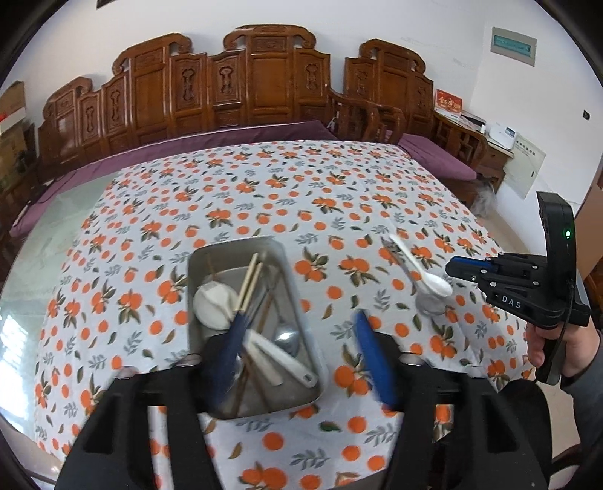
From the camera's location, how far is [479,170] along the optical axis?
1.150m

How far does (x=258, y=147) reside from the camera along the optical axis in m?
0.637

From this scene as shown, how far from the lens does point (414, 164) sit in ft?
2.160

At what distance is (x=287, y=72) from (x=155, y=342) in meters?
1.385

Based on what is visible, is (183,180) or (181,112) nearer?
(183,180)

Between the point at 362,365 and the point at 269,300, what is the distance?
142 millimetres

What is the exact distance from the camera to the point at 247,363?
9.28 inches

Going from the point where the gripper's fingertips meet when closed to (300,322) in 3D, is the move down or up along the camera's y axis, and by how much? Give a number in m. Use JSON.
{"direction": "down", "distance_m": 0.046}

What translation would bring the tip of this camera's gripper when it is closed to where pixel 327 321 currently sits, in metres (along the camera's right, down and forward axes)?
(0.033, 0.047, 0.152)

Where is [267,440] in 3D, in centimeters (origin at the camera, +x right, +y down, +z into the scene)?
(-3.4, 18.8, 18.1)

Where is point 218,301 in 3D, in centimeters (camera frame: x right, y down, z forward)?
(-9.2, 5.0, 24.1)

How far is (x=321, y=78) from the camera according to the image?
105.8 centimetres

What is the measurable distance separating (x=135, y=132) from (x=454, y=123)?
198.9 cm

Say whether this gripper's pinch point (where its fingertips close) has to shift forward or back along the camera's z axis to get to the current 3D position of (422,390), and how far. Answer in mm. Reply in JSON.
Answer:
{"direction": "back", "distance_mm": 69}

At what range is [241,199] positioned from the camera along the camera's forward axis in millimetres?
445

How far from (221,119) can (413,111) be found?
4.137ft

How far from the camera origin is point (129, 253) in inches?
13.00

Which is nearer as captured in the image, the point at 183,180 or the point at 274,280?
the point at 274,280

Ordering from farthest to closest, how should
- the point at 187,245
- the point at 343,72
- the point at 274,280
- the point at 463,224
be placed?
the point at 343,72 > the point at 463,224 > the point at 187,245 > the point at 274,280

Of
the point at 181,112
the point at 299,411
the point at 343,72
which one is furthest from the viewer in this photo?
the point at 343,72

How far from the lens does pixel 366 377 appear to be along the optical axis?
0.234m

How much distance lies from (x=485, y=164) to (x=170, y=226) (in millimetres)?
1777

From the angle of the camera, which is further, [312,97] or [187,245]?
[312,97]

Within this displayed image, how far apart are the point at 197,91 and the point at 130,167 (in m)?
0.734

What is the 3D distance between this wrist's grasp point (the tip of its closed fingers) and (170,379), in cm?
8.1

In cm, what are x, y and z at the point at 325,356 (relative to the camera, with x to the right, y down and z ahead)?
(2.8, 11.6, 25.1)

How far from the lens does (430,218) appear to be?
0.453 meters
